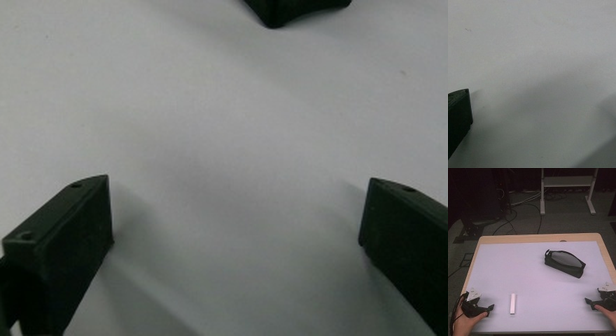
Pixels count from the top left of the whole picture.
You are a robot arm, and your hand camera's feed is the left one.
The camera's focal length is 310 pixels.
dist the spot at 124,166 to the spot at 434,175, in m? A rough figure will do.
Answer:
approx 0.12 m
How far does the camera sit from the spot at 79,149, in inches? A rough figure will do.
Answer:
Estimated at 5 in.
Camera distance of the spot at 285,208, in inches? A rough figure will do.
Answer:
Estimated at 4 in.
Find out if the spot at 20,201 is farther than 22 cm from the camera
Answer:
No.
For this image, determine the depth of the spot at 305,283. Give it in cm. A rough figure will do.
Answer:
Approximately 10 cm.
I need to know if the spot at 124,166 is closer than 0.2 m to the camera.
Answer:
Yes.
